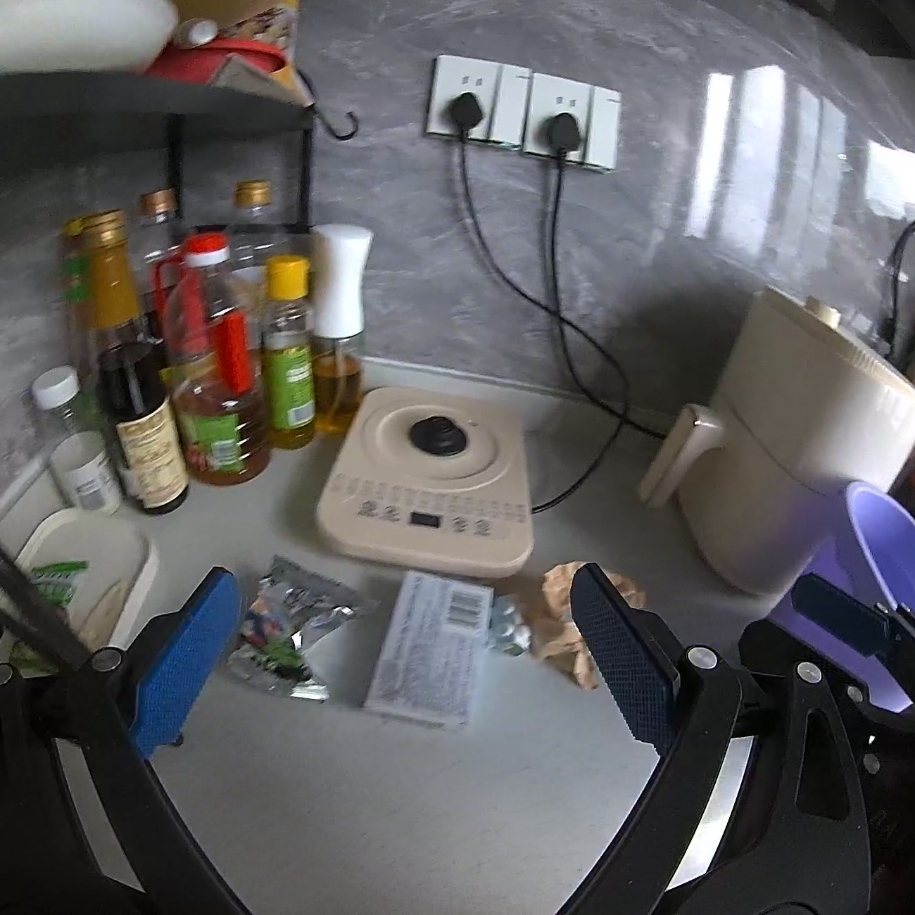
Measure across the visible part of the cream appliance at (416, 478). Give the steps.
Real size ~ 17.1 cm
Opposite edges: (334, 464), (529, 498)
Size in pixels = sqrt((529 - 334)**2 + (498 - 464)**2) = 198 px
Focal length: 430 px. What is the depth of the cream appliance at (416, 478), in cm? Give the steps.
Distance = focal length * real size / size in pixels = 430 * 17.1 / 198 = 37.1 cm
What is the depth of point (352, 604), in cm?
27.2
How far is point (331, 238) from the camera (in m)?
0.333
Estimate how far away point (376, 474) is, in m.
0.368
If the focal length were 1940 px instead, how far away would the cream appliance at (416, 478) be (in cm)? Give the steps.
Distance = focal length * real size / size in pixels = 1940 * 17.1 / 198 = 167.5 cm
